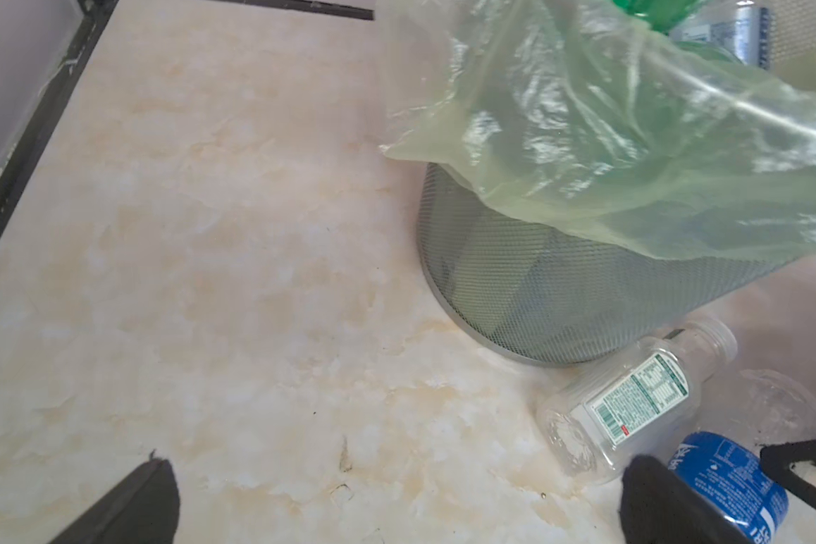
* **the white-labelled bottle @ <623, 410> z distance from camera (m):** 0.313
* **TCP lateral offset to the white-labelled bottle @ <623, 410> (m; count left as positive):** -0.155
